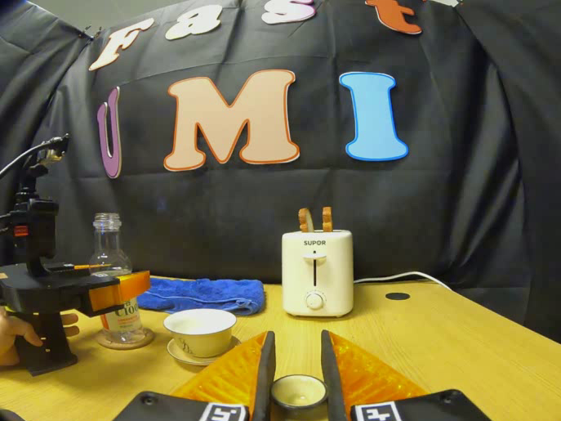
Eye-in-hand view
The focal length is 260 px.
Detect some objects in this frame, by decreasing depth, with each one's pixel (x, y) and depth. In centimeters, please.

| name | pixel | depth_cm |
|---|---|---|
| purple letter U | [111, 156] | 66.5 |
| orange letter M | [260, 104] | 64.5 |
| blue letter I | [376, 139] | 63.1 |
| blue towel | [246, 297] | 48.0 |
| white toaster | [318, 272] | 43.2 |
| white bowl | [202, 333] | 24.7 |

